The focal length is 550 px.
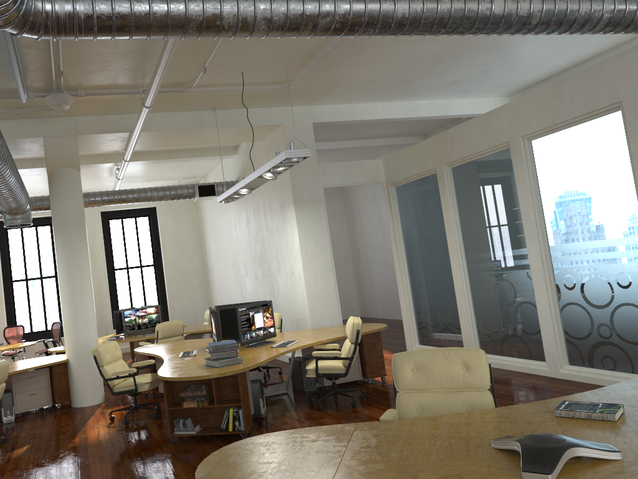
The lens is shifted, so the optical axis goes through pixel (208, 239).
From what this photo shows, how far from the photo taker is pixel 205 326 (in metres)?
11.4

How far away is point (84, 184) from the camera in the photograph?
13830 millimetres

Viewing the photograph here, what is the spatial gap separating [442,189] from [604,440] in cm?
628

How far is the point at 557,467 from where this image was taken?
216 cm

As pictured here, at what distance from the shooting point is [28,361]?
351 inches

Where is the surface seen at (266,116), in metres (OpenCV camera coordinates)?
(0.97, -2.07, 9.31)

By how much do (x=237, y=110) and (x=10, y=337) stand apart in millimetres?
8465

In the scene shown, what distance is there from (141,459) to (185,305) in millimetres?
10179

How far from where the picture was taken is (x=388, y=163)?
377 inches

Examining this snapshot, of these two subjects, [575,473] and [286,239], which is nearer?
[575,473]

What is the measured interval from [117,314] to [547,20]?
910 centimetres

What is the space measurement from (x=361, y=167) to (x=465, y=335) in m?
3.26

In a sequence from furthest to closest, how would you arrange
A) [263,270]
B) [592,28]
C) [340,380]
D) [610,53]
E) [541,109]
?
[263,270]
[610,53]
[340,380]
[541,109]
[592,28]

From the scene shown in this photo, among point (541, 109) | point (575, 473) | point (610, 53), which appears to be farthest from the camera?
point (610, 53)

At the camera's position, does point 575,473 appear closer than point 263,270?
Yes

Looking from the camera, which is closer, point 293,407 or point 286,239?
point 293,407

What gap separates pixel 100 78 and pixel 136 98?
97cm

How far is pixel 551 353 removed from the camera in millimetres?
6681

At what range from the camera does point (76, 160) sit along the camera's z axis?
341 inches

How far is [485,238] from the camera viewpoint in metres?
7.65

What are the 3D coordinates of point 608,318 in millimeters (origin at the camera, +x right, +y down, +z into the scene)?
(4342, 856, 6001)

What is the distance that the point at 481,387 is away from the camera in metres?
3.58

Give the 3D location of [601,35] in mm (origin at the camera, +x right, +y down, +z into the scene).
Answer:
(5616, -2907, 7897)
